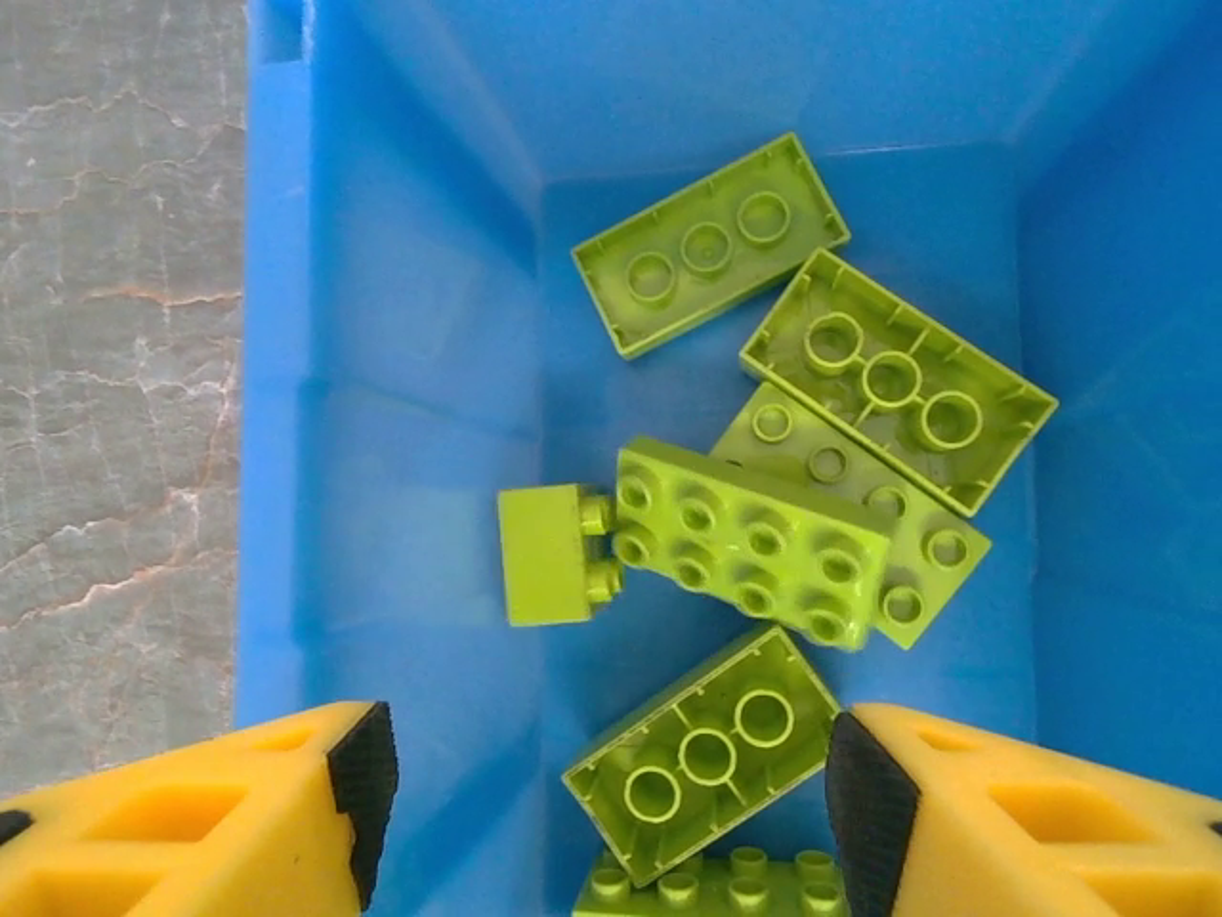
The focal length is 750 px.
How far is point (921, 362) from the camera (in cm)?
17.4
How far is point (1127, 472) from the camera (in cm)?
14.6
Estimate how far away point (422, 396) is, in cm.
13.9
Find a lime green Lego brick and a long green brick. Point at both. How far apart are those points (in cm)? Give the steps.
Lime green Lego brick: pixel (663, 272), depth: about 19.2 cm
Long green brick: pixel (732, 736), depth: about 17.4 cm
Gap across the image: about 11.3 cm
Depth gap = 19.2 - 17.4 = 1.8 cm
Distance = sqrt(gap across the image^2 + depth gap^2) = sqrt(11.3^2 + 1.8^2) = 11.4 cm
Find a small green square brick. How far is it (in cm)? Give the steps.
Position in the image: (554, 526)
Opposite edges: (555, 485), (566, 620)
Size in pixels = sqrt((566 - 555)^2 + (620 - 485)^2) = 135 px
Physical size: about 3.1 cm
Distance from the camera = focal length * physical size / size in pixels = 750 * 3.1 / 135 = 17.2 cm
